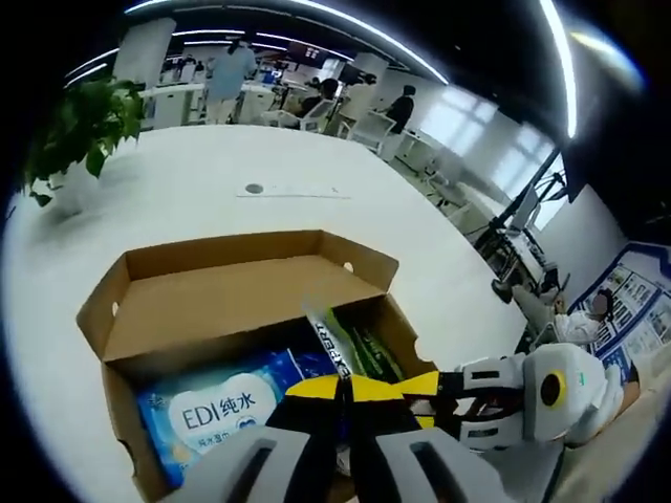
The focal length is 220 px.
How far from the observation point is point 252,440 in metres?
0.047

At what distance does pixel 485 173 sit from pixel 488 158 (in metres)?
0.322

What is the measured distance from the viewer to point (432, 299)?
41.9 cm

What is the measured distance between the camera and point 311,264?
0.997 ft

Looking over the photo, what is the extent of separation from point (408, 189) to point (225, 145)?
69.7cm

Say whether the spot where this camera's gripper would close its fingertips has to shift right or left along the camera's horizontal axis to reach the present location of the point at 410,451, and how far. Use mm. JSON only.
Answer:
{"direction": "right", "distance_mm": 21}

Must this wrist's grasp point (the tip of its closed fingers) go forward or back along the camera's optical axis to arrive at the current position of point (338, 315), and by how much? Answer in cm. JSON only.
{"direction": "forward", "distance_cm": 9.3}

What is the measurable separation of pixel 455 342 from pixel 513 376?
9.89 inches

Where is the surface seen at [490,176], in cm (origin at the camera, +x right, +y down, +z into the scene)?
(278.6, -187.8, 330.2)

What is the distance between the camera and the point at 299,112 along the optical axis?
1.912 m

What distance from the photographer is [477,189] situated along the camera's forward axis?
3537 mm

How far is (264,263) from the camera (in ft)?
0.948

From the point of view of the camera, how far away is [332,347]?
4.43 inches

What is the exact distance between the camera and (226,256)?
0.861 feet

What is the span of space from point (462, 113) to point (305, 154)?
186.88 inches

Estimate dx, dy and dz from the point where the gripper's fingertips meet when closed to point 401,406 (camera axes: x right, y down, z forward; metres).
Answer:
(0.024, 0.000, -0.052)

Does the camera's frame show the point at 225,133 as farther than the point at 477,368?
Yes

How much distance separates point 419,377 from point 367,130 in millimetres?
2767

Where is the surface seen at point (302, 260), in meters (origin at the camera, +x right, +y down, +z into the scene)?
(-0.063, -0.019, 0.318)

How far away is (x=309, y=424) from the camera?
64 millimetres

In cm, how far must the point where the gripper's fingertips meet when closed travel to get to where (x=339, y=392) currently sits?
3.2

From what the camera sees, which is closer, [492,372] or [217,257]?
[492,372]

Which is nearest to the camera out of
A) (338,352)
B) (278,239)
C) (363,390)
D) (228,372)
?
(363,390)

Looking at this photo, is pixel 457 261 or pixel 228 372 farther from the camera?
pixel 457 261

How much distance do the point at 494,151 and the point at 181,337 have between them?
4877 millimetres

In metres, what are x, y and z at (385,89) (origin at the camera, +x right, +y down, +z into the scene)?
(0.948, -4.445, 3.889)

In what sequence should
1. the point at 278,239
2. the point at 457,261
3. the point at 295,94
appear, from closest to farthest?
1. the point at 278,239
2. the point at 457,261
3. the point at 295,94
